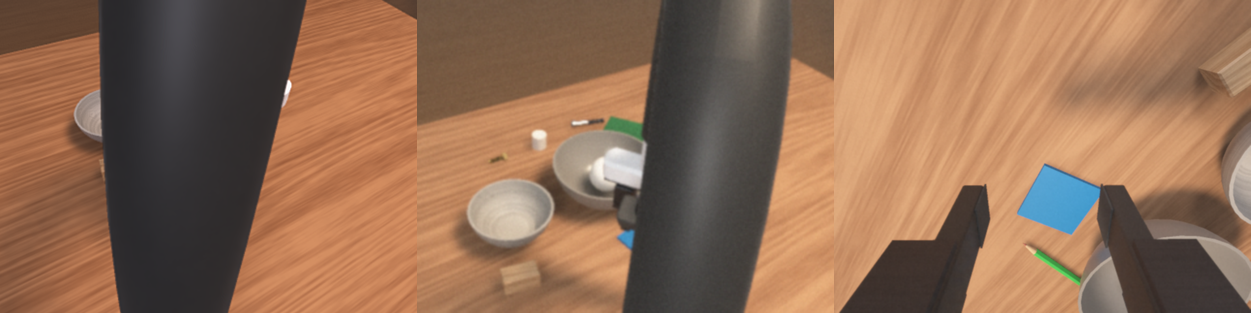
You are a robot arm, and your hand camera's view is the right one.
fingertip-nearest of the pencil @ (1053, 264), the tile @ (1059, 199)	tile
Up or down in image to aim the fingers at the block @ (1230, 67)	up
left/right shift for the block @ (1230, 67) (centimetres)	right 13.5
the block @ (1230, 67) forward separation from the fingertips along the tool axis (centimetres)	9.1
